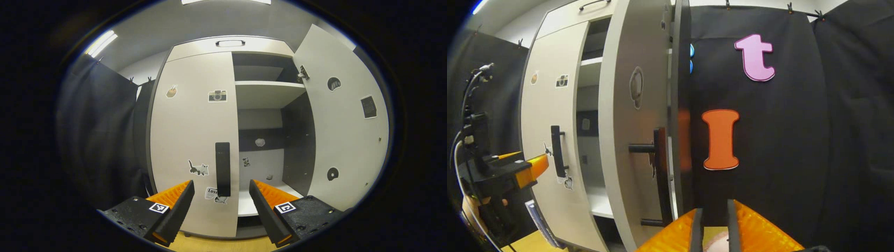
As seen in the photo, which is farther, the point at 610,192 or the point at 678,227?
the point at 610,192

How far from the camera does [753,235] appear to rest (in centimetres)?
8.0

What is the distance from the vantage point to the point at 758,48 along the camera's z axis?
2.433 feet

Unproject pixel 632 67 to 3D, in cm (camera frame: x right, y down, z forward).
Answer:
(-4.5, -7.2, 19.7)

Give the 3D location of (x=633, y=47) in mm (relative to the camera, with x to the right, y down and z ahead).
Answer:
(-46, -100, 194)

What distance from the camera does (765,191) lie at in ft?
2.383

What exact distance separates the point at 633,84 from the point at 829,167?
3.204 feet

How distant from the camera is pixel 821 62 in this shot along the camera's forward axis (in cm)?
69.8

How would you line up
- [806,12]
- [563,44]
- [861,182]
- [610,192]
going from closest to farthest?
[610,192]
[563,44]
[861,182]
[806,12]

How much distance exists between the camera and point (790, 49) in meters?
0.706

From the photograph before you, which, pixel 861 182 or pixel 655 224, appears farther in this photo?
pixel 861 182

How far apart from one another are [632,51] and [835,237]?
1205mm

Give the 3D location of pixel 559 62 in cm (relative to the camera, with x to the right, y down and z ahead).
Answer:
(-27.3, -16.5, 37.0)

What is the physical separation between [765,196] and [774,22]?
1002mm

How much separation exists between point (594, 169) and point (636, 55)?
679mm

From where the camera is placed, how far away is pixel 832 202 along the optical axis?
0.603 meters

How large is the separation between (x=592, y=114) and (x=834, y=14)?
1.338 metres

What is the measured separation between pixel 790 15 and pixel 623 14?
41.29 inches

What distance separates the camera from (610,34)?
15.8cm

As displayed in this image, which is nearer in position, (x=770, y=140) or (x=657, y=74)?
(x=657, y=74)

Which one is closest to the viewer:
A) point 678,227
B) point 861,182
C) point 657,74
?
point 678,227

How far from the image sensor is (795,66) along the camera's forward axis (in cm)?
70.2

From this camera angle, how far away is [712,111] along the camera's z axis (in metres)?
0.785
